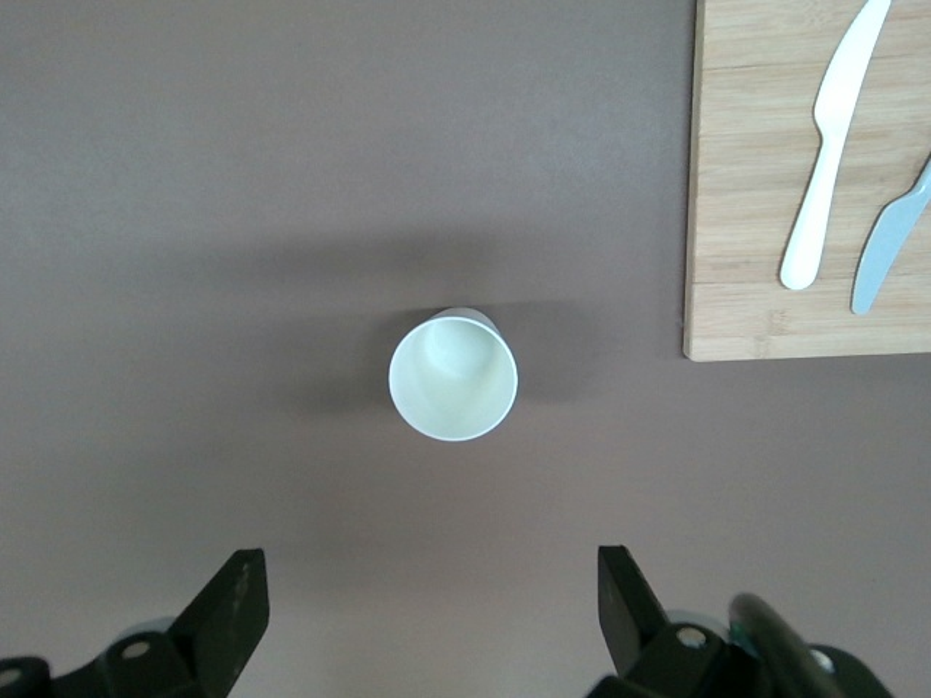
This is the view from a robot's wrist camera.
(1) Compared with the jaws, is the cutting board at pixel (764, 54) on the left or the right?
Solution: right
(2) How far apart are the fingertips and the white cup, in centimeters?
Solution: 25.1
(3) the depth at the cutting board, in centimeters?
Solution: 33.6
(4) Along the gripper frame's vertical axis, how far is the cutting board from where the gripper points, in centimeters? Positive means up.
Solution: 21.7
